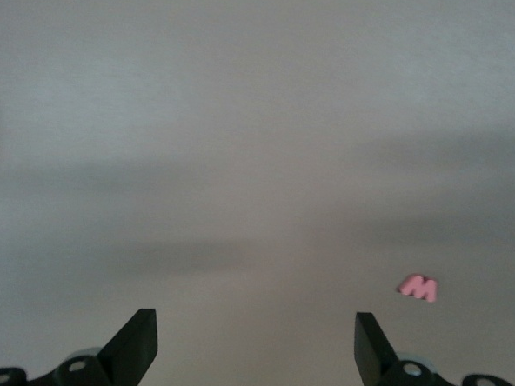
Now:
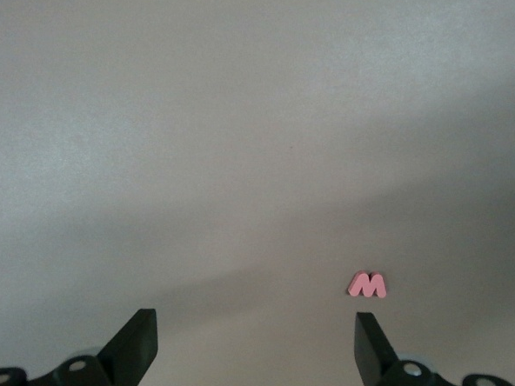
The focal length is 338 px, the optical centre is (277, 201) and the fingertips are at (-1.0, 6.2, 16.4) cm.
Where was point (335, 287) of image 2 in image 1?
[384, 284]
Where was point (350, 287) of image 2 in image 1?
[402, 286]
